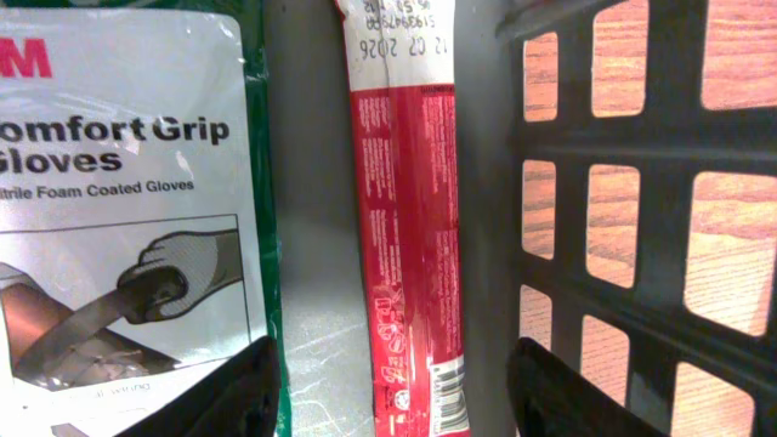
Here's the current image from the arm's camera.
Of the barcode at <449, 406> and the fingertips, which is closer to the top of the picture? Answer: the fingertips
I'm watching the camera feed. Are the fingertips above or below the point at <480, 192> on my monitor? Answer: below
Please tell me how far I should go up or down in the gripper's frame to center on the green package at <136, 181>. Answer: up by 39 mm
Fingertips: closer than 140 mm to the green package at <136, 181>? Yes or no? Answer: yes
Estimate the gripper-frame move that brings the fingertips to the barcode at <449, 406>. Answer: right by 21 mm, down by 45 mm and forward by 22 mm
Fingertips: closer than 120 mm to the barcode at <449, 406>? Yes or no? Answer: yes
